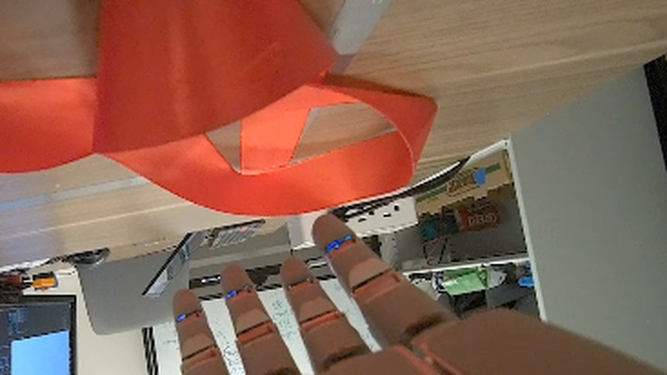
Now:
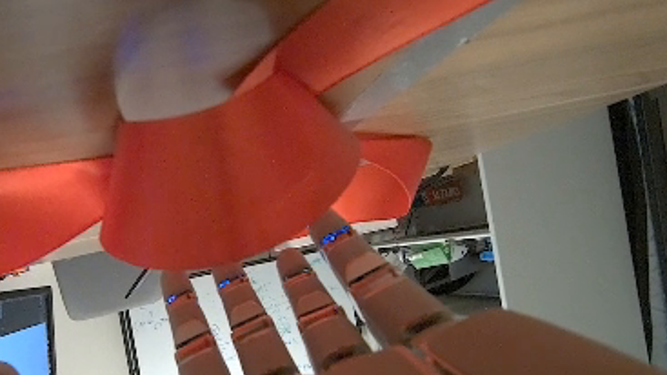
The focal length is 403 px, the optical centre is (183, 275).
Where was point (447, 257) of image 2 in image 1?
[484, 283]
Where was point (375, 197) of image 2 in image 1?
[384, 167]
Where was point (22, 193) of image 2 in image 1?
[24, 107]
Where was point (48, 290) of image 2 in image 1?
[72, 299]
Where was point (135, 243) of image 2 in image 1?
[116, 126]
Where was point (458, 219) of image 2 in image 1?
[497, 246]
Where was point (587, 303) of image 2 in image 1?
[642, 334]
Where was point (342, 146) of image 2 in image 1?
[313, 35]
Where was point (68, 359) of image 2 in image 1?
[90, 373]
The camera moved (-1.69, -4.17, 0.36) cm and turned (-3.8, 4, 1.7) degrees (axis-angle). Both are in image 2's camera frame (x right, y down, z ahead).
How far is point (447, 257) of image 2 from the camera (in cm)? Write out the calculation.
In image 1: (484, 283)
Lens distortion: small
Without the rotation = (484, 283) rotated by (3.8, -4, -1.7) degrees = (442, 248)
Disparity in y = 248 − 257 = -9 px, too small to triangulate
Depth ≈ 151.6 cm
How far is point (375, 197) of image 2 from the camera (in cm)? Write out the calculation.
In image 1: (384, 167)
Lens distortion: small, but non-square pixels can throw off triangulation
Depth ≈ 28.5 cm
